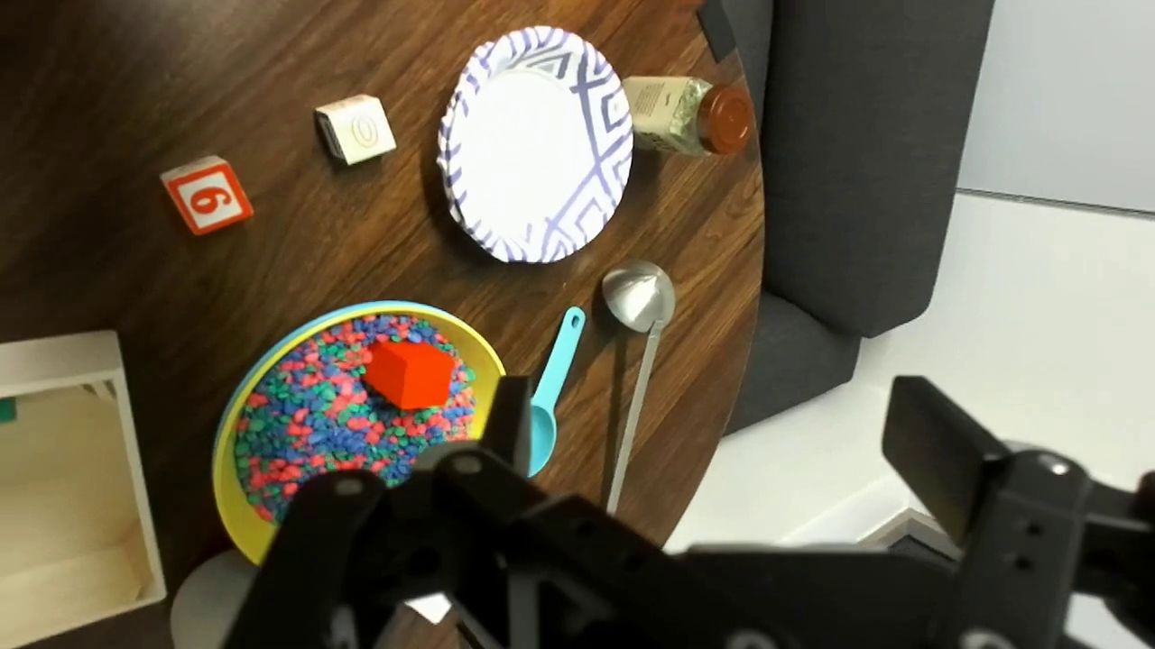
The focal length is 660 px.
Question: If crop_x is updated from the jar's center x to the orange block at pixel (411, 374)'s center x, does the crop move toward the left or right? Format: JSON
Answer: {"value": "left"}

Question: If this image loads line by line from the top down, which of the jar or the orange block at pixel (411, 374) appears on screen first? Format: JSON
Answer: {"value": "the jar"}

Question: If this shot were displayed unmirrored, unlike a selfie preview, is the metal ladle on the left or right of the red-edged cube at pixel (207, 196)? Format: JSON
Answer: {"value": "right"}

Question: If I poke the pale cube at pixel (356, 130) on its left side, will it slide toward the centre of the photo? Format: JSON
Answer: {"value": "yes"}

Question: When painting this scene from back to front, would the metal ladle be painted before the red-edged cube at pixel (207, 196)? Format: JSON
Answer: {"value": "yes"}

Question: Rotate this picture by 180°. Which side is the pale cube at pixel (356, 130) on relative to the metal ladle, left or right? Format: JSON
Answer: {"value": "right"}

